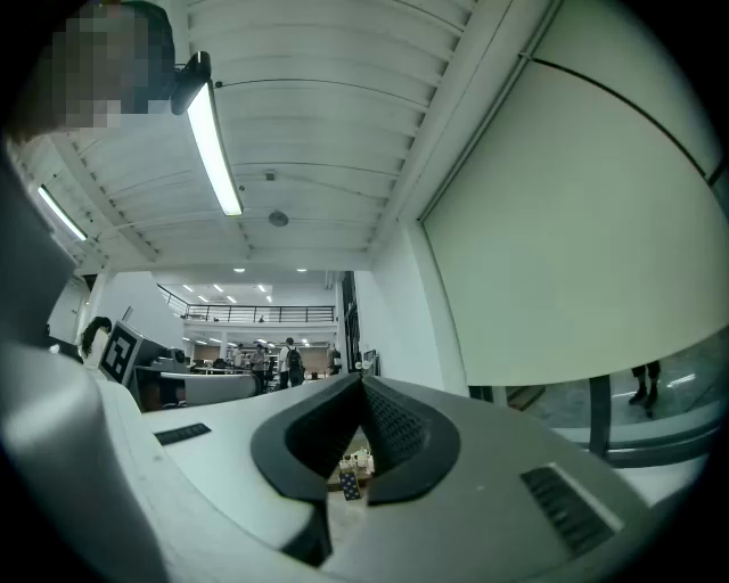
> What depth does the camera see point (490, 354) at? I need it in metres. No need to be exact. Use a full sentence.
Point (490, 354) has a depth from the camera of 0.87 metres.
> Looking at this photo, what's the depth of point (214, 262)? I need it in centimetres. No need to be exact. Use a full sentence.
Point (214, 262) has a depth from the camera of 194 centimetres.
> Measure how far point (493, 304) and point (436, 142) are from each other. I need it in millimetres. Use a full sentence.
The distance separating point (493, 304) and point (436, 142) is roughly 1187 millimetres.
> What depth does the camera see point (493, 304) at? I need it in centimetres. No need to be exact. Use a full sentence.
In camera coordinates, point (493, 304) has a depth of 87 centimetres.
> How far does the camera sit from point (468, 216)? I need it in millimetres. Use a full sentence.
From the viewpoint of this photo, point (468, 216) is 1033 millimetres away.
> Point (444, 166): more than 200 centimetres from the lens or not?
no
